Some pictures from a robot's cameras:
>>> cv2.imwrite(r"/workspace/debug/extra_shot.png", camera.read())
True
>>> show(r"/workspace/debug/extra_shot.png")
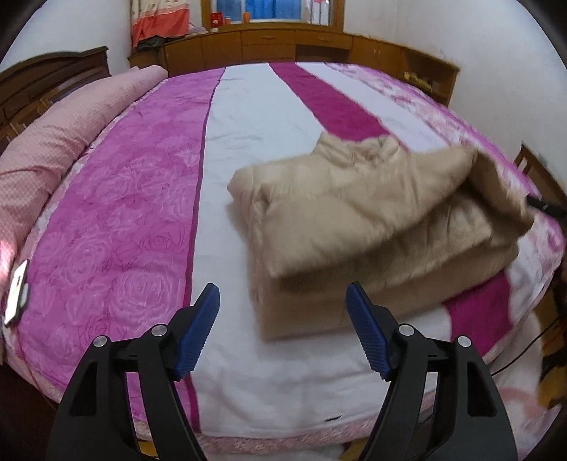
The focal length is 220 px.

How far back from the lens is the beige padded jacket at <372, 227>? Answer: 0.136m
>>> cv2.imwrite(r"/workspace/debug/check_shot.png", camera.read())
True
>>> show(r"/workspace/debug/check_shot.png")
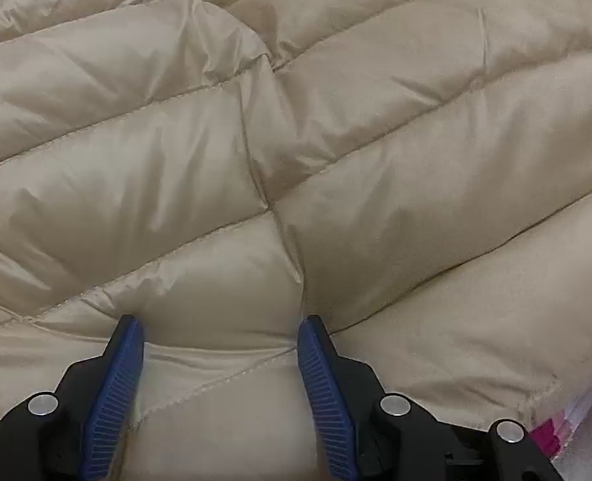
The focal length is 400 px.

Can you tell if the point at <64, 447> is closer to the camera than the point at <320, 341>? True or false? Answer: true
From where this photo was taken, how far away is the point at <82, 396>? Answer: 0.073m
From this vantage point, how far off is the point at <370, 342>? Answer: 0.118m
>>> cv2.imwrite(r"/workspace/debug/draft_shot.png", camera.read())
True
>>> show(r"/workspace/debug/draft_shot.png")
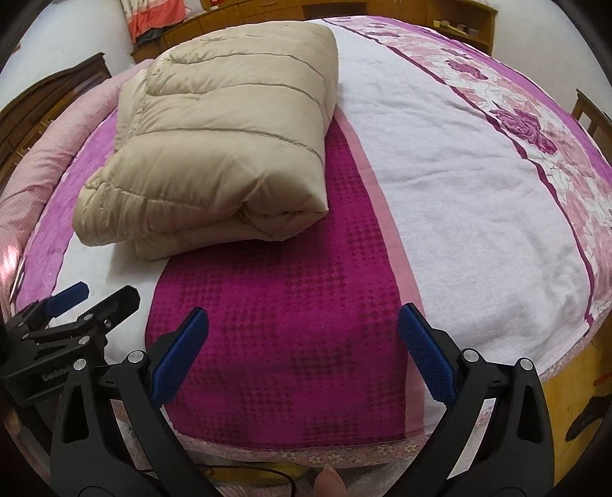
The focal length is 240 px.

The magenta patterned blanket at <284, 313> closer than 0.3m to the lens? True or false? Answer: true
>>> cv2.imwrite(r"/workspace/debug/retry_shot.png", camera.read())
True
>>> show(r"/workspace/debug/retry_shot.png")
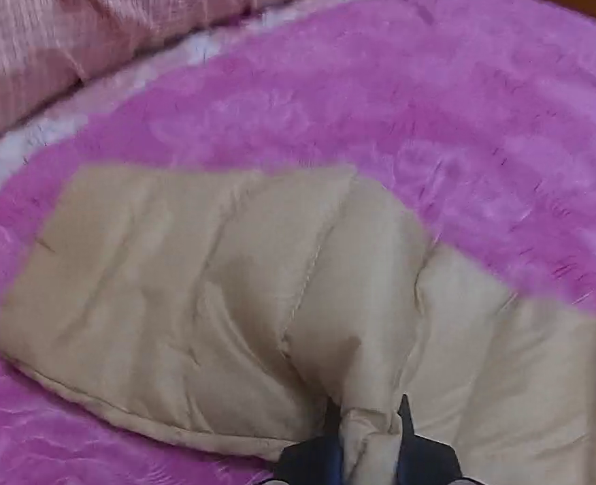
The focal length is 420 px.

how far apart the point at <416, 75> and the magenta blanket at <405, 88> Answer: 0.037m
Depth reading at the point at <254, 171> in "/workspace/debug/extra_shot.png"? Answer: 0.258m
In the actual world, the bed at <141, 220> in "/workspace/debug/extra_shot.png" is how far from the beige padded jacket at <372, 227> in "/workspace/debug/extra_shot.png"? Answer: 0.319m
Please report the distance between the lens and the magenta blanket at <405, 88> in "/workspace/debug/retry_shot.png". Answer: 0.317m
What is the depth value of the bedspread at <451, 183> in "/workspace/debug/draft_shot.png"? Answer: 0.163m
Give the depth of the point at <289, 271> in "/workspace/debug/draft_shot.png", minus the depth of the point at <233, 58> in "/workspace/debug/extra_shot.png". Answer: -1.387m
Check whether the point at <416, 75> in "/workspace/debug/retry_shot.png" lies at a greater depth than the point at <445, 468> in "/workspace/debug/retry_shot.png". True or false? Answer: true
